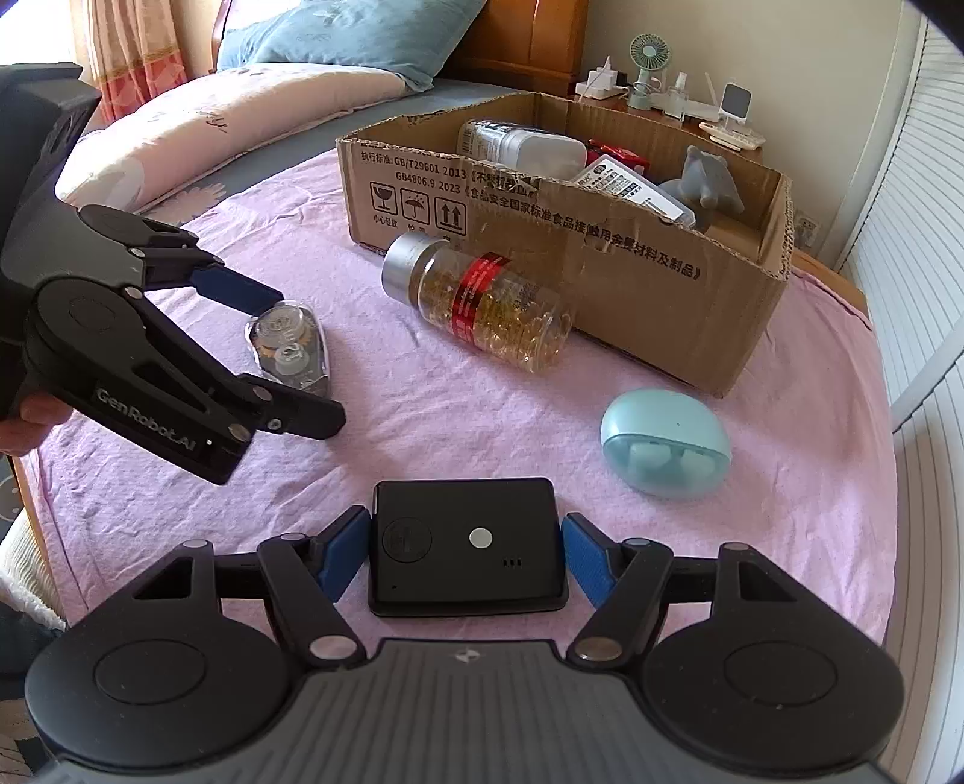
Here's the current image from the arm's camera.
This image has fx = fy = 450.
Operator: camera to the pale blue earbud case distance pls
[centimetres] No need to be exact.
Robot: Roughly 16 centimeters.
Operator: Before the grasp: does the small bottle seen at 510,316 fit within a 2.2 centimeters grip aperture?
Robot: Nope.
Operator: Could you tell me how far apart the pillow seen at 410,39 and the small bottle seen at 510,316 really are? [centimetres] No need to be exact.
Robot: Roughly 103 centimeters.
